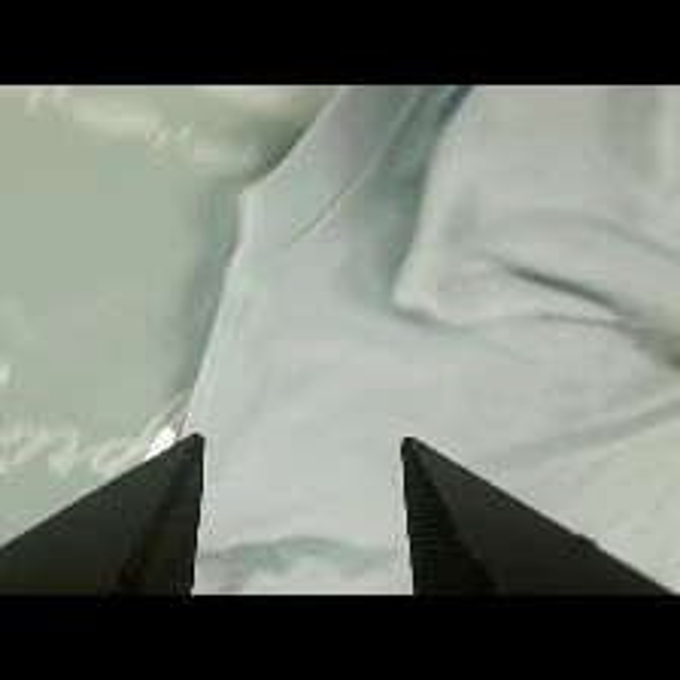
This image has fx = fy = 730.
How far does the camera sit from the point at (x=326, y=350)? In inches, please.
11.2 in
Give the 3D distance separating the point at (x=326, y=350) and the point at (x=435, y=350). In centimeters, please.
5.3 cm
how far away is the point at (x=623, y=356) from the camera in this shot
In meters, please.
0.363 m
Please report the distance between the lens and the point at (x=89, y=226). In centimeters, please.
22.6 cm
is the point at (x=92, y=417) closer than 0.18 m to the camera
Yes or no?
no
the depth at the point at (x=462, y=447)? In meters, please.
0.350 m
